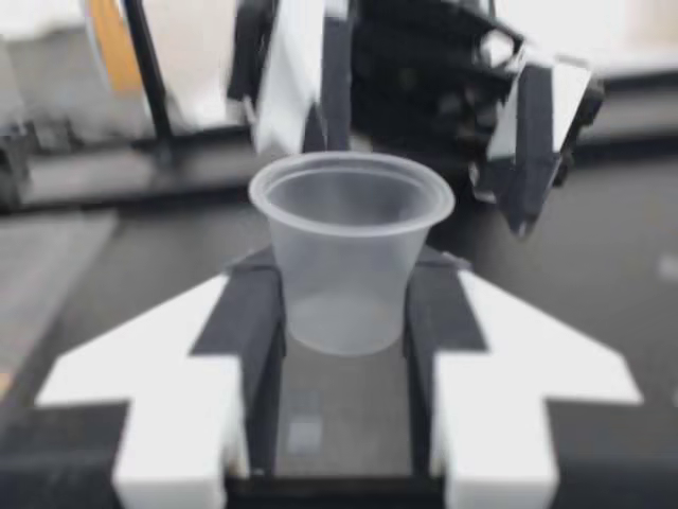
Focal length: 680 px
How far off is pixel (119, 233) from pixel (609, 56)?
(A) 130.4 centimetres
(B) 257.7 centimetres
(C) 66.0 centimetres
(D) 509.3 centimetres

C

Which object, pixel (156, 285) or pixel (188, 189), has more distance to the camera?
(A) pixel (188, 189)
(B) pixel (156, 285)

A

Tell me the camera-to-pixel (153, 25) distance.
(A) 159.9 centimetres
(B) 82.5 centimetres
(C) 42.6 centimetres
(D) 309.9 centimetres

B

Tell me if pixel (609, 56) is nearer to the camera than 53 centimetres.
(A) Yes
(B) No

B

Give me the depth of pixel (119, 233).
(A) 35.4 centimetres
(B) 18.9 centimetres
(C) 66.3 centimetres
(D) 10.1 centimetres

C

